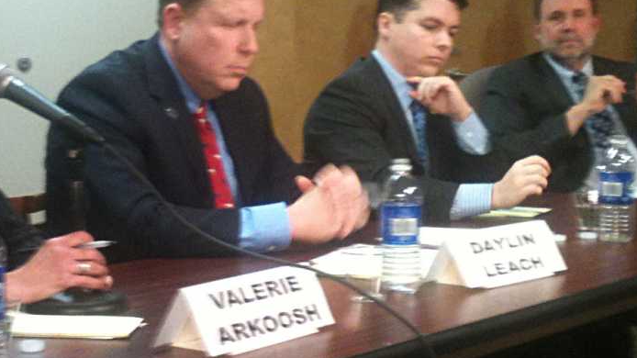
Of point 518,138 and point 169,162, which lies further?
point 518,138

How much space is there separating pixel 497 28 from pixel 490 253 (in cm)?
353

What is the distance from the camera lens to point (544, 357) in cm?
255

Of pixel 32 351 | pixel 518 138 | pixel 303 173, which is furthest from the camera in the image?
pixel 518 138

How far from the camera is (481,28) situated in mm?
5358

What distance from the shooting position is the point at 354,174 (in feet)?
7.85

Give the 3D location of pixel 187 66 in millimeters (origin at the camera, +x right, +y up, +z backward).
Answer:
(-257, 221, -2506)

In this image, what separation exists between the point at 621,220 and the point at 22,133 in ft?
7.49

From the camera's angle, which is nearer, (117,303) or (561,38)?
(117,303)

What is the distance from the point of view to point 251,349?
151cm

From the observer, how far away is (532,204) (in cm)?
304

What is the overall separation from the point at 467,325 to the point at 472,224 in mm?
974

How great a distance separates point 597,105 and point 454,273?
5.50ft

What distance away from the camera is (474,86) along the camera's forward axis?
3.89 m

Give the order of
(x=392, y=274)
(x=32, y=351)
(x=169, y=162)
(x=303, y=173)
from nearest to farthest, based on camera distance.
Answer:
1. (x=32, y=351)
2. (x=392, y=274)
3. (x=169, y=162)
4. (x=303, y=173)

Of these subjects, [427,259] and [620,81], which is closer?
[427,259]

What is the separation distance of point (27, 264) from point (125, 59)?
83cm

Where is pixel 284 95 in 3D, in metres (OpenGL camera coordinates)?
(-0.12, 0.31, -4.68)

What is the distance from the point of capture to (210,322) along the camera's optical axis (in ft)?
4.85

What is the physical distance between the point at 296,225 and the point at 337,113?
75 centimetres

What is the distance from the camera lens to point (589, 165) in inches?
147

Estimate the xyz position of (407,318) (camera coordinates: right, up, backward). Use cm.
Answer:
(12, -19, -173)

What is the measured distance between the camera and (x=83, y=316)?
1688 millimetres
